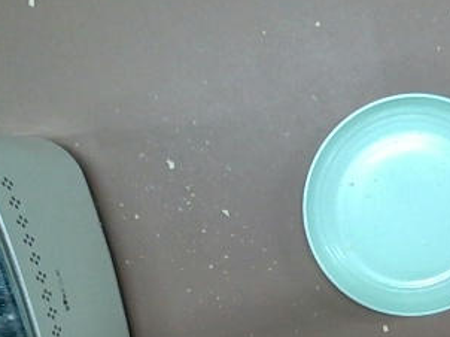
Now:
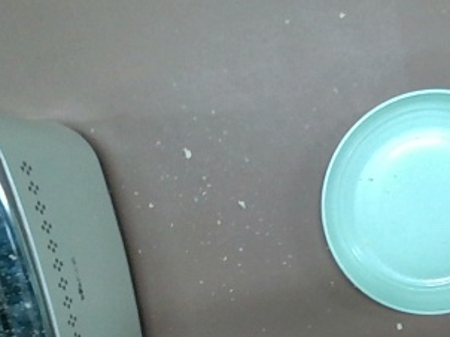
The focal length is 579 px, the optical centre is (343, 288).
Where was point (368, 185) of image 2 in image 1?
[349, 190]
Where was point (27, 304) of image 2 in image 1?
[10, 316]
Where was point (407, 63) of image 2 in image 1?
[383, 68]
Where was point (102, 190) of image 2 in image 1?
[87, 202]
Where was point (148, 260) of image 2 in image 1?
[135, 270]
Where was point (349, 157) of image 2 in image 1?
[329, 163]
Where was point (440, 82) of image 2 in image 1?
[417, 86]
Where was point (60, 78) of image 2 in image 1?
[44, 94]
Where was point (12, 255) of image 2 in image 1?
out of view
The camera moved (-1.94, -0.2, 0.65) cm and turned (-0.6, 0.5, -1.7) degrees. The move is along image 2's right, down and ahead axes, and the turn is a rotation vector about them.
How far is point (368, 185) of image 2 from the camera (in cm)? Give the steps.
Same point in image 1: (349, 190)
Lens distortion: small
Corrected for the turn = (349, 190) rotated by (0.6, -0.5, 1.7) degrees = (347, 184)
Shift in x = 347 - 368 = -21 px
Pixels from centre = 347 - 343 = 4 px
Depth = (focal length * move right - pixels from centre * move ahead) / shift = (579 * (-1.94) - 4 * 0.65) / (-21) = (-1123.26 - 2.6) / (-21) = -1125.86 / (-21) = 53.6 cm
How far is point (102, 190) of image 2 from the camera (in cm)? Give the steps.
Same point in image 1: (87, 202)
Lens distortion: small
Corrected for the turn = (87, 202) rotated by (0.6, -0.5, 1.7) degrees = (83, 188)
Shift in x = 83 - 102 = -19 px
Pixels from centre = 83 - 343 = -260 px
Depth = (focal length * move right - pixels from centre * move ahead) / shift = (579 * (-1.94) - (-260) * 0.65) / (-19) = (-1123.26 - (-169)) / (-19) = -954.26 / (-19) = 50.2 cm
